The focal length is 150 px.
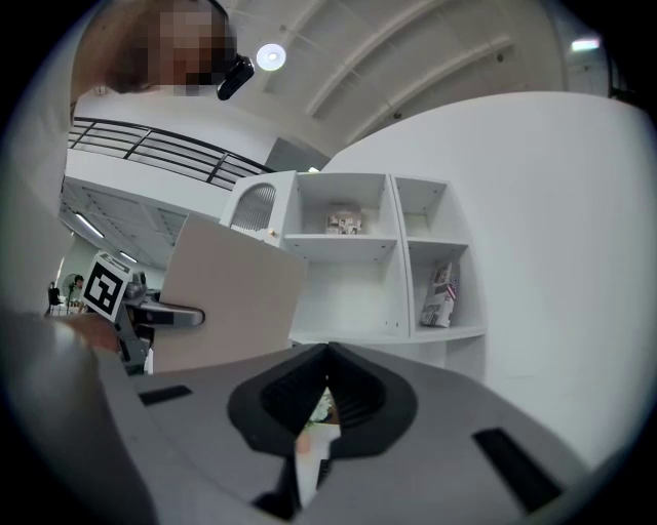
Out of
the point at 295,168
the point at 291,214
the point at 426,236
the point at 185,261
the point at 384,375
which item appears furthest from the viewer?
the point at 295,168

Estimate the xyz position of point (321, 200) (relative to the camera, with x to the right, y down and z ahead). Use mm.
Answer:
(-40, -320, 765)

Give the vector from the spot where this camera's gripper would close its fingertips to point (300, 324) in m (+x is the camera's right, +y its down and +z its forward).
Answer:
(-0.121, 0.218, 0.537)

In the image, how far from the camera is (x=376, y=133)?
1.486m

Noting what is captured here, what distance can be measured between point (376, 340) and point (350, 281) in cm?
32.2

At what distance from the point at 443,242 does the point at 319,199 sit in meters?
0.591

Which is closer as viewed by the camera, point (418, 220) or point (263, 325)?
point (263, 325)

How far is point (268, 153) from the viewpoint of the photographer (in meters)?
2.678

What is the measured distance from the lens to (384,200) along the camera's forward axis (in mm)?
630

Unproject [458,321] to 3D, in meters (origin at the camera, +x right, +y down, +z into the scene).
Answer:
(0.497, 0.228, 0.476)

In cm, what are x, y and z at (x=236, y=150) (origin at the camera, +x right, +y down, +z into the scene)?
(-168.9, -205.0, 220.8)

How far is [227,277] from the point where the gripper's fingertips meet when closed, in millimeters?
192

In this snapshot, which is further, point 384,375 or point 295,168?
point 295,168

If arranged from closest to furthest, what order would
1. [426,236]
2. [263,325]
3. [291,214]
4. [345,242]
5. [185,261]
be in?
[185,261], [263,325], [345,242], [291,214], [426,236]

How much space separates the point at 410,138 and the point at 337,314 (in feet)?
4.755

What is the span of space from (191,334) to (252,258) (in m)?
0.156

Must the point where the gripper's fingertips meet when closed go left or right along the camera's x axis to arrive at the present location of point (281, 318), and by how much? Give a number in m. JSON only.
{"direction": "left", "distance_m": 0.079}

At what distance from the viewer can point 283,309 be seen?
267mm

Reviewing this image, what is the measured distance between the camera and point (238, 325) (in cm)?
22.2

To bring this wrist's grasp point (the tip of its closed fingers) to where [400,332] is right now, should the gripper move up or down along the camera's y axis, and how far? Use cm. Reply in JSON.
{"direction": "down", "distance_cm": 15.0}

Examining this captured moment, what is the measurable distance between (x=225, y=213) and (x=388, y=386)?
29.07 inches

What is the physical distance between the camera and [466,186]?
0.567 metres

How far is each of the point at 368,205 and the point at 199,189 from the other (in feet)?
6.850

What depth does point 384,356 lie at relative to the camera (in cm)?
8.3

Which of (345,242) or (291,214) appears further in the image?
(291,214)

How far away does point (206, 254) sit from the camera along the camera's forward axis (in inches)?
7.98

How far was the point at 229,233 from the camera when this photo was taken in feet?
0.731
